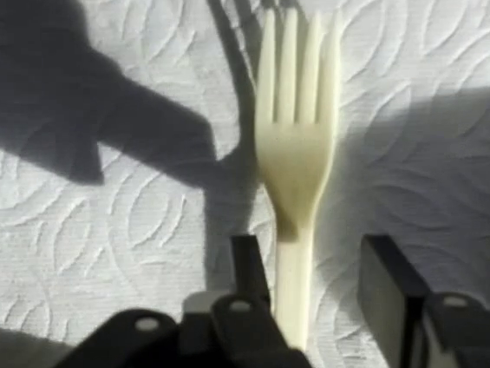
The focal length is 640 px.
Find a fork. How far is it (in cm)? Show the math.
Location: (296, 95)
Opposite edges: (260, 176), (326, 181)
Size in the image = √((326 − 260)² + (181 − 176)²) = 66 px
Physical size ≈ 2.0 cm
Depth = focal length × physical size / size in the image = 640 × 2.0 / 66 = 19.4 cm
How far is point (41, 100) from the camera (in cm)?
19.2
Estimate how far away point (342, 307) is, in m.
0.208
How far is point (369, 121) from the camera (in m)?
0.191
